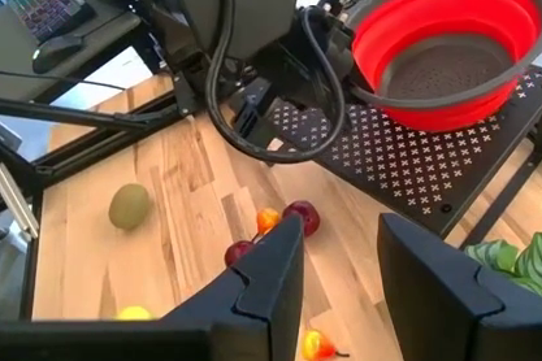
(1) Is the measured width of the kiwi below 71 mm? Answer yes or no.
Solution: Yes.
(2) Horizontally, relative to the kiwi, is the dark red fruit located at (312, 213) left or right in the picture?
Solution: Right.
